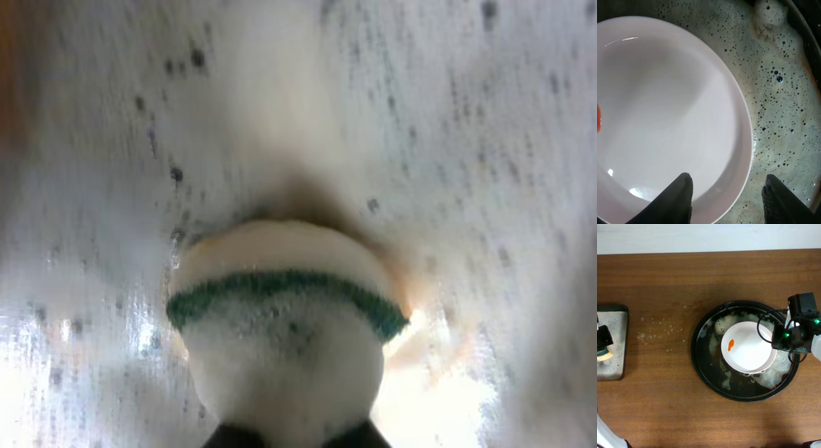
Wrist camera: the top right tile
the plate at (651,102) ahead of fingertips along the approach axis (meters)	0.099
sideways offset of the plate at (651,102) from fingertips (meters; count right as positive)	-0.068
